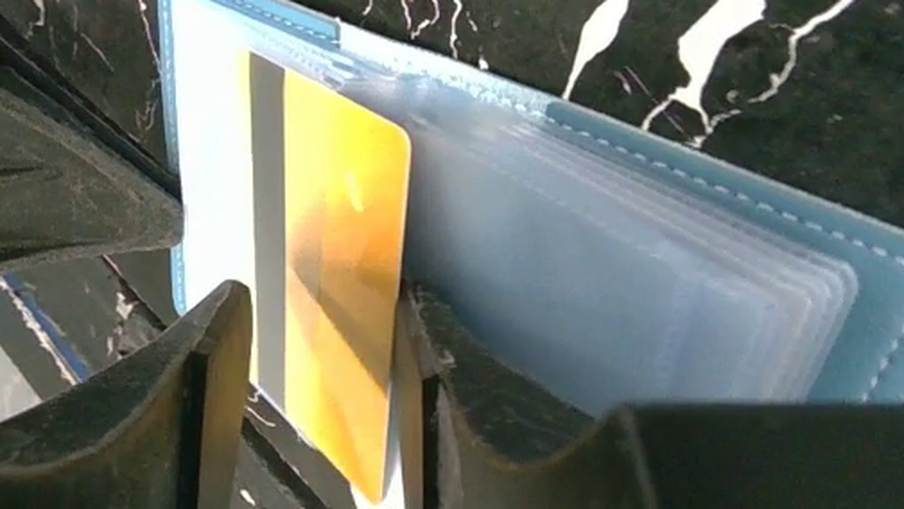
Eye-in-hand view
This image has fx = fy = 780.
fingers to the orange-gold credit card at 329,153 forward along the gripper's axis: 1.8 cm.
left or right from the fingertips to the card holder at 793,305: Right.
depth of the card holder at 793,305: 9.9 cm.
